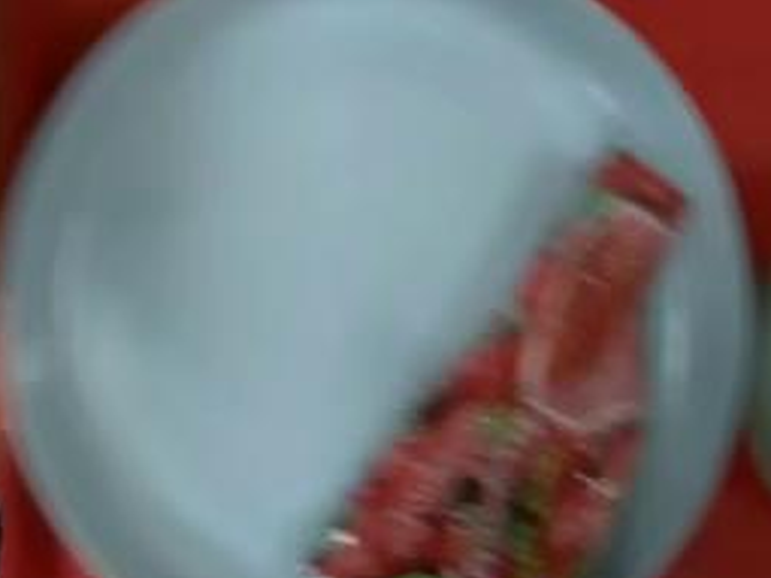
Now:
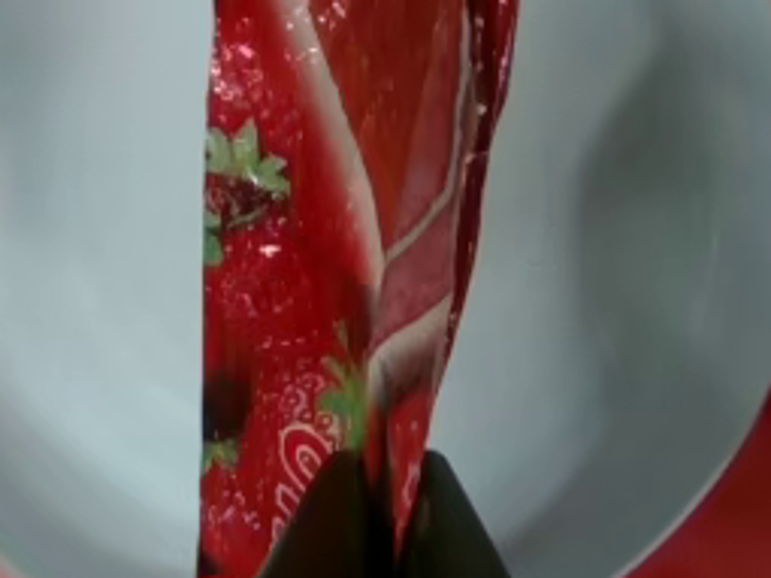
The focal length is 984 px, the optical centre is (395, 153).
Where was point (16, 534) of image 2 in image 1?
out of view
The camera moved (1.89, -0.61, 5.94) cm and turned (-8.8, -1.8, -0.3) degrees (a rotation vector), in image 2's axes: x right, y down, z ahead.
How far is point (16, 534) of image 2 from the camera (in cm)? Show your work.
Match in image 1: out of view, so can't triangulate
Depth by eye ≈ 17.2 cm
